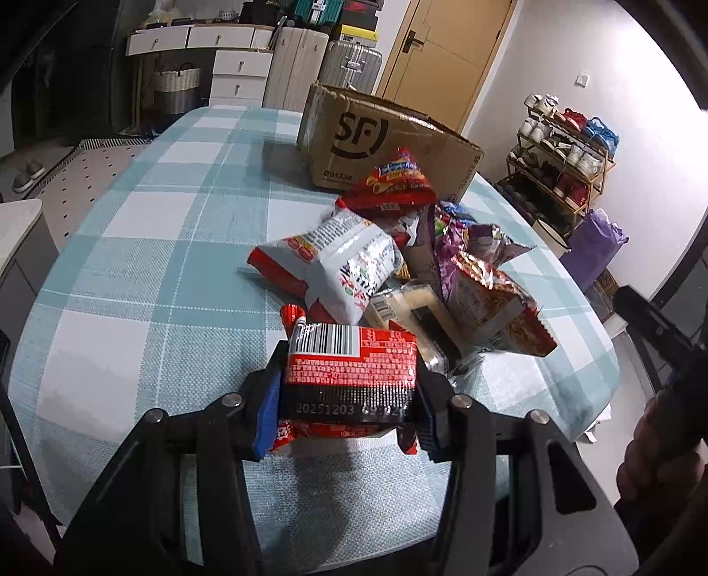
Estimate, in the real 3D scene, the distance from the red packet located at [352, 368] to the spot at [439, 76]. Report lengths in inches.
99.5 in.

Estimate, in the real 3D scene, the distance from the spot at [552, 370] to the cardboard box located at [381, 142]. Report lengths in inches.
11.4 in.

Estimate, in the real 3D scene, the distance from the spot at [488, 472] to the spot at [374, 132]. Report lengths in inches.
10.8 in.

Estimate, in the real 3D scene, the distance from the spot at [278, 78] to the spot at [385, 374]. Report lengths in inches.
67.3 in.

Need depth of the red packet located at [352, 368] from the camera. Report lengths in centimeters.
9.0 cm.

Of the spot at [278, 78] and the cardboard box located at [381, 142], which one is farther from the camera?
The spot at [278, 78].

